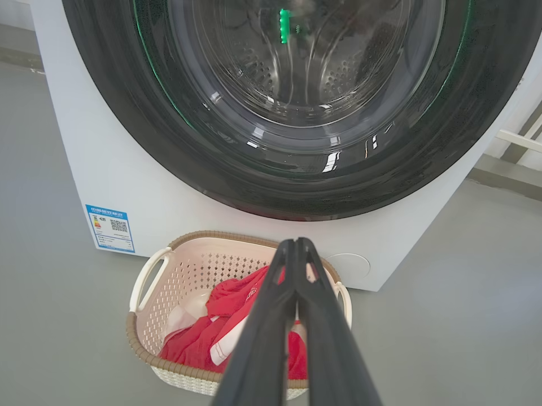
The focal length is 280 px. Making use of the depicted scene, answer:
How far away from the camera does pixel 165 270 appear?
432 millimetres

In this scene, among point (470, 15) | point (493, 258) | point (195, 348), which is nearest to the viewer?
point (470, 15)

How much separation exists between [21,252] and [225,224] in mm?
381

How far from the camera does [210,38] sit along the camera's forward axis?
1.035 ft

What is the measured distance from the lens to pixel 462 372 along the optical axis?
474 millimetres

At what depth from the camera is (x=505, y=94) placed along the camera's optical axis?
26.3 centimetres

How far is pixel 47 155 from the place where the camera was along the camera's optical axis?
0.702 metres

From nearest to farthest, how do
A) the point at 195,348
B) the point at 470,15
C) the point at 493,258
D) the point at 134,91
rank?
the point at 470,15, the point at 134,91, the point at 195,348, the point at 493,258

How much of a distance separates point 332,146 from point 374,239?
0.196 meters

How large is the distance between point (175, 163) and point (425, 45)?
1.040 feet

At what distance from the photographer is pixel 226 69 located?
337mm

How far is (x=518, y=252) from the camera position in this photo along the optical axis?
2.577 feet

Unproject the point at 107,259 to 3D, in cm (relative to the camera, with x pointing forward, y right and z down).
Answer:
(55.4, -30.5, 10.7)

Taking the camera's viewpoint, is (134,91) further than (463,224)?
No

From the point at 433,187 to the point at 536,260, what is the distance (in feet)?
2.415

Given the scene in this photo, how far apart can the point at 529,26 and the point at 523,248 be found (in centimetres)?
88.5

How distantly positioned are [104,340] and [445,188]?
571mm

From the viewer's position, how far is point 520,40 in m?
0.230

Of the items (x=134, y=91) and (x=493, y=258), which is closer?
(x=134, y=91)

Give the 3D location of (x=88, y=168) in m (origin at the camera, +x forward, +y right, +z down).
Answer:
(0.415, -0.257, -0.048)

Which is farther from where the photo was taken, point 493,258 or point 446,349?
point 493,258

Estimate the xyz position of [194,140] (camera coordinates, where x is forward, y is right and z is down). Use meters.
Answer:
(0.339, -0.090, -0.075)

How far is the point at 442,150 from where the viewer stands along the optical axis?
0.310 meters
